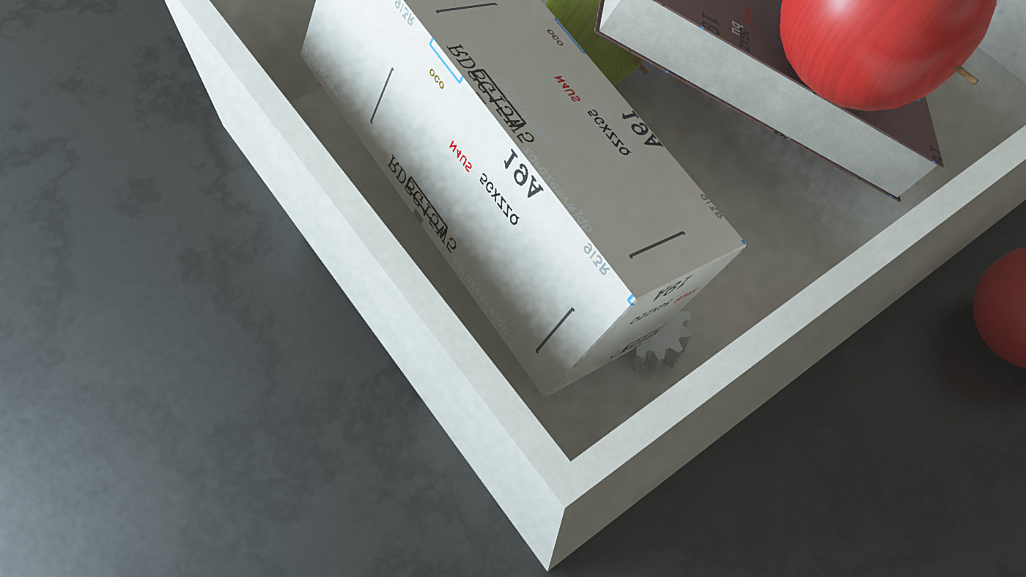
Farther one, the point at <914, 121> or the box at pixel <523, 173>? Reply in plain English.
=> I think the point at <914, 121>.
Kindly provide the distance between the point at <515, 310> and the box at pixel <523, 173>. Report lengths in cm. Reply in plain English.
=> It's about 6.0 centimetres.
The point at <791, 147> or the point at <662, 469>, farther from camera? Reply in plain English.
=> The point at <791, 147> is more distant.
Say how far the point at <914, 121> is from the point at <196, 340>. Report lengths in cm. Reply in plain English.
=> Looks like 36.7 centimetres.
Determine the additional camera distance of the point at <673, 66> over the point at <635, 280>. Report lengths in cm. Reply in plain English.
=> Something like 8.4 centimetres.
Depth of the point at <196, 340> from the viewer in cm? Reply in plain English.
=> Close to 41.7 centimetres.
